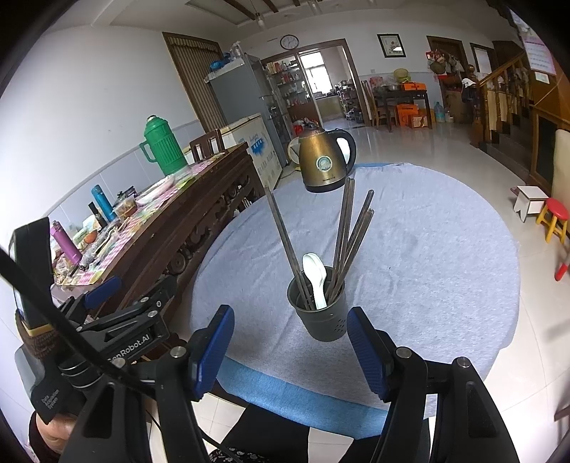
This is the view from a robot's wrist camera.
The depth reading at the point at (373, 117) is 3.6 m.
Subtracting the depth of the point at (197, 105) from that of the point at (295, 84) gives 1.5 m.
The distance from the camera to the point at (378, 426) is 0.2 m.
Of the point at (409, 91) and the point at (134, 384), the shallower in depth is the point at (134, 384).
